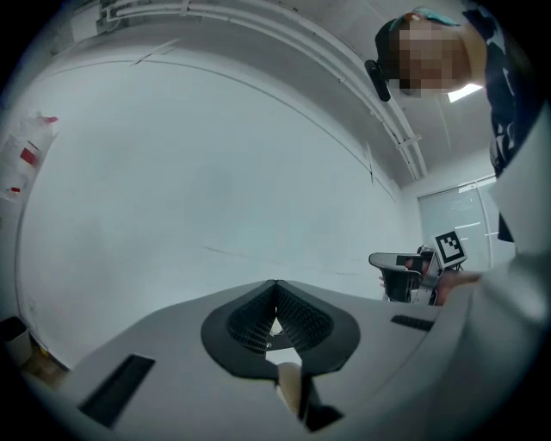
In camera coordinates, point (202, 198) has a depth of 45.7 cm.
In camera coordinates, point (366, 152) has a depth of 130.7 cm.
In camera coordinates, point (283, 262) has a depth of 56.3 cm.
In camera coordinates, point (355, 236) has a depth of 84.6 cm.
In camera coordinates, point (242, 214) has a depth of 51.7 cm.
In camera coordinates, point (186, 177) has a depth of 43.8 cm.
